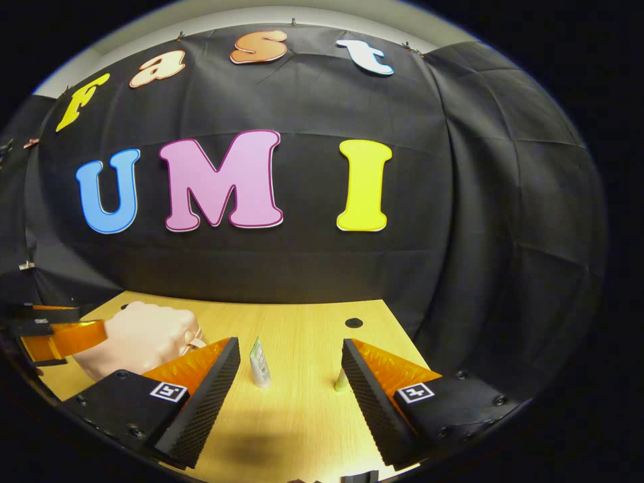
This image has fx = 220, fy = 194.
In three-dimensional space, how far apart are point x=323, y=245 and the closed pink suitcase located at x=139, y=339, in inches?
21.7 inches.
Say how much deeper point x=281, y=367 sits than the closed pink suitcase located at x=139, y=339. Use inches.
6.4 inches.
Please report the distance between the lens and point x=189, y=318. Use inches.
14.8 inches.
